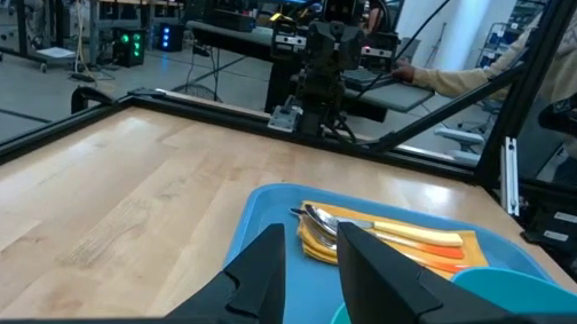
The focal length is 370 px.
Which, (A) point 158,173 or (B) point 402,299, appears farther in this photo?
(A) point 158,173

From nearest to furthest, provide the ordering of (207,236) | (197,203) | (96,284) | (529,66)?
(96,284)
(207,236)
(197,203)
(529,66)

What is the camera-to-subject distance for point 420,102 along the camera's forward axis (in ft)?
3.846

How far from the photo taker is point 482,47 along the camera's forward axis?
3838mm

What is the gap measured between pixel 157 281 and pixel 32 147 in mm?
309

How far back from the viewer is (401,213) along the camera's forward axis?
50.8 centimetres

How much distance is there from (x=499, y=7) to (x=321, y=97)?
3839 mm

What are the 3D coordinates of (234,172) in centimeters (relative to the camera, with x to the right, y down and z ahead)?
(-8.4, 1.6, 56.4)

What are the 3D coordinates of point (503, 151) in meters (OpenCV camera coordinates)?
(0.399, -0.019, 0.704)

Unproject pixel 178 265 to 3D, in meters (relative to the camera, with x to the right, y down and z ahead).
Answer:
(-0.105, 0.098, 0.346)

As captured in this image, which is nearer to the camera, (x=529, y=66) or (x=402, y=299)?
(x=402, y=299)

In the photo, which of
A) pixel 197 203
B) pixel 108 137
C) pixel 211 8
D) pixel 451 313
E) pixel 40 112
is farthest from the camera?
pixel 40 112

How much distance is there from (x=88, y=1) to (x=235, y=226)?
5080 mm

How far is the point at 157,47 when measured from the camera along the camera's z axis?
5.844 meters

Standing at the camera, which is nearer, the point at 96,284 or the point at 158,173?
the point at 96,284

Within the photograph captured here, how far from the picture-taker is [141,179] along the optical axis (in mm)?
482

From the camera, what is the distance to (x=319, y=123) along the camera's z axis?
2.462ft

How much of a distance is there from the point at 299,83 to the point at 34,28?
5100 millimetres

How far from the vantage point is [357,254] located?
3.36 inches

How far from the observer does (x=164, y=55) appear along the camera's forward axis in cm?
593.5

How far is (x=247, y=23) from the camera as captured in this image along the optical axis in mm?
1287

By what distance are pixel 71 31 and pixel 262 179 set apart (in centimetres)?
511.5

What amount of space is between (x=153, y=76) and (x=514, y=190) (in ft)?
15.827
